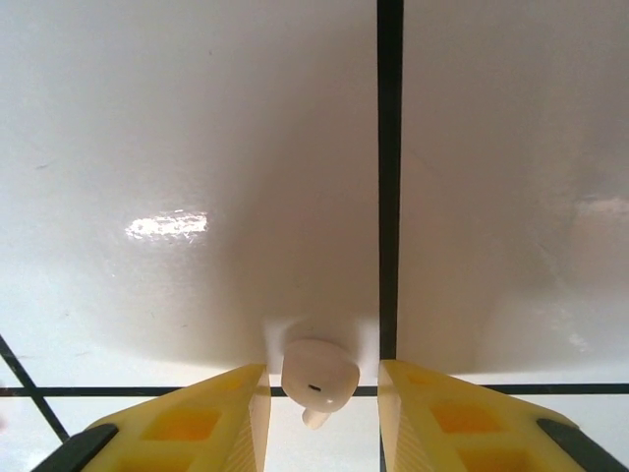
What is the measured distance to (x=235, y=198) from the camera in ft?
0.24

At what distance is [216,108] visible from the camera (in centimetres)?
6.6

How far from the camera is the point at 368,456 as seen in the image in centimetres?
11.5

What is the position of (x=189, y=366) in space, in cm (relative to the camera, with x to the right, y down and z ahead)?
(-3.2, 3.2, 9.9)

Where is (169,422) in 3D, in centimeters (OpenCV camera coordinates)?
(-2.6, 3.3, 6.9)

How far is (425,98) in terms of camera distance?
63 mm

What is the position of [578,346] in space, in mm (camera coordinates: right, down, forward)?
(60, 24, 88)

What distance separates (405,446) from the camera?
2.66 inches

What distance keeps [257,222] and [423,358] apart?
5.1 centimetres

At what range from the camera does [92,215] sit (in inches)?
3.08

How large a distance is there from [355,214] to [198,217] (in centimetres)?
3.1

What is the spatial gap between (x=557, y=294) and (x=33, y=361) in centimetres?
12.9

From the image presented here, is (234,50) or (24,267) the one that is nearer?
(234,50)

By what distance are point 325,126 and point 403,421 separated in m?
0.05

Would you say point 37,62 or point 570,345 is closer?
point 37,62

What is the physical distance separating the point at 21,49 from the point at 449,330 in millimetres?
97

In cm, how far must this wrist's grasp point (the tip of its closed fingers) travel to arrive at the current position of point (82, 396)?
7.1

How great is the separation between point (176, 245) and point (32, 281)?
3.8 cm

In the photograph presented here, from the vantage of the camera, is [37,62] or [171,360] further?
[171,360]

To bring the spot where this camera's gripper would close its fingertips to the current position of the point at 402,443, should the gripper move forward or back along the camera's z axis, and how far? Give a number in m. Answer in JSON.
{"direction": "back", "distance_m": 0.024}

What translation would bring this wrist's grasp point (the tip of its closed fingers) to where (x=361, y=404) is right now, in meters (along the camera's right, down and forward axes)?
(0.010, 0.009, 0.010)

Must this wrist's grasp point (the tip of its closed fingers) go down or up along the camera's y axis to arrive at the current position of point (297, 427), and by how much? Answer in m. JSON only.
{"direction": "down", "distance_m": 0.019}

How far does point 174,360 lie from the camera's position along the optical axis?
9.9cm

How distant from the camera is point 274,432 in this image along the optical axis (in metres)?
0.11

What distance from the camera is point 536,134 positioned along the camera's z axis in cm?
6.4
